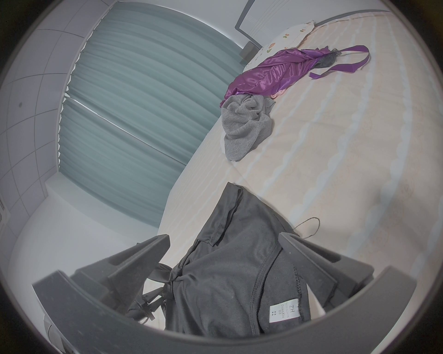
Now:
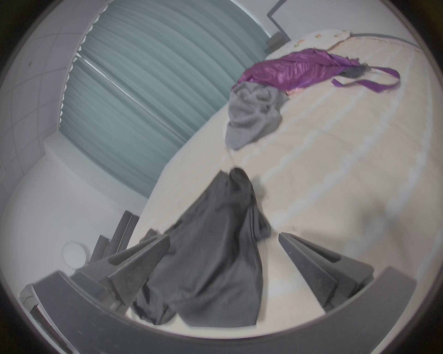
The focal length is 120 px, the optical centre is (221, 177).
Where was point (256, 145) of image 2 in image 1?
[256, 151]
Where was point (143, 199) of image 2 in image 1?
[153, 229]
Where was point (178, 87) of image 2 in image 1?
[168, 114]
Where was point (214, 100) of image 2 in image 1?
[204, 120]
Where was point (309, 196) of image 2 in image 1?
[318, 184]
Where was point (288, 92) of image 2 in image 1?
[273, 97]
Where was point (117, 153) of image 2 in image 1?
[120, 187]
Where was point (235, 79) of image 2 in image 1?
[220, 96]
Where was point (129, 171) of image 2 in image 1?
[135, 203]
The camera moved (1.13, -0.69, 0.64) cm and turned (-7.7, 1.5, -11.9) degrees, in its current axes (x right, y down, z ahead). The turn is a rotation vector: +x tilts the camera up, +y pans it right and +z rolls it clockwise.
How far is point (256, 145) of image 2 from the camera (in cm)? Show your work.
In image 1: (256, 151)
Lens distortion: small
Corrected for the turn = (256, 151) rotated by (7.7, -1.5, 11.9) degrees = (260, 142)
Shift in x = 260 - 256 = 4 px, too small to triangulate
Depth by eye: about 26.3 cm
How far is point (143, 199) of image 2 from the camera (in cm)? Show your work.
In image 1: (153, 229)
Lens distortion: too large to triangulate
Depth by eye: about 223.9 cm
